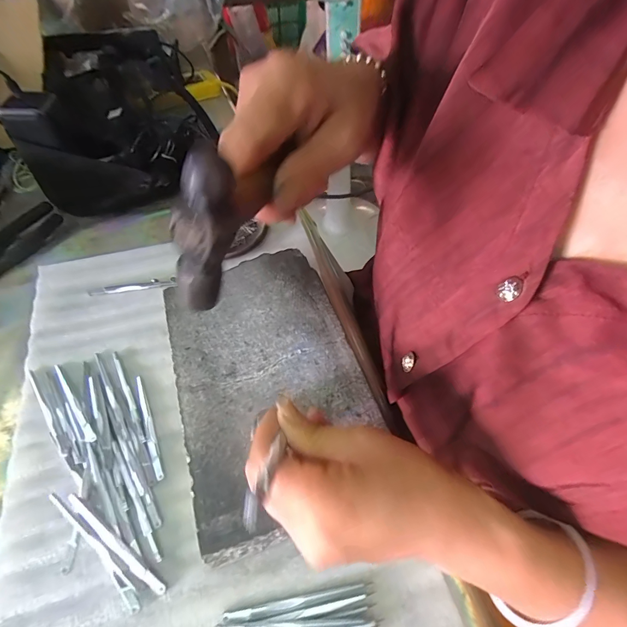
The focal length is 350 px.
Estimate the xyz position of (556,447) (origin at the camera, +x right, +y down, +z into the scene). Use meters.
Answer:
(0.127, 0.070, 0.183)

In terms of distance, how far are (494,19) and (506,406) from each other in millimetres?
205

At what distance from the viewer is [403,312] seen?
0.247 meters

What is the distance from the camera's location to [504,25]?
179 millimetres

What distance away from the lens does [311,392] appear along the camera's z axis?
28.7 cm

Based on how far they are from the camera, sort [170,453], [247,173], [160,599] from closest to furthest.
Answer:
[247,173] < [160,599] < [170,453]

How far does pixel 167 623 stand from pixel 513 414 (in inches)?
10.82

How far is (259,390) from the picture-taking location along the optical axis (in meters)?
0.287

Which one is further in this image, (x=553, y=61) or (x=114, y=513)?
(x=114, y=513)

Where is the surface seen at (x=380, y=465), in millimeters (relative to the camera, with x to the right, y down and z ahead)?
(33, 75, 172)

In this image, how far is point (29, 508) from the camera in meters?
0.283

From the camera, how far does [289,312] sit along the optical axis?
0.331 metres

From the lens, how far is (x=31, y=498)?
287mm

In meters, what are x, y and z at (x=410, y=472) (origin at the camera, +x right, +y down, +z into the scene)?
(0.048, 0.078, 0.172)

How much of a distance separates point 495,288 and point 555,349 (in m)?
0.044

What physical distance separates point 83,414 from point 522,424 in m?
0.349

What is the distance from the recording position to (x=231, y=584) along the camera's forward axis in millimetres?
261

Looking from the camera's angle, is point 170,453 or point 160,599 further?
point 170,453

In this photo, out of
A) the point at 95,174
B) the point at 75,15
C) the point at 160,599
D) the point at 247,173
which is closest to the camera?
the point at 247,173

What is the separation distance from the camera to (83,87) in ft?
1.882

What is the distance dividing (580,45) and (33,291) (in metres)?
0.521

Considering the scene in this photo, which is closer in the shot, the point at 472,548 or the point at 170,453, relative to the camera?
the point at 472,548

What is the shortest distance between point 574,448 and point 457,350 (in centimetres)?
7.3
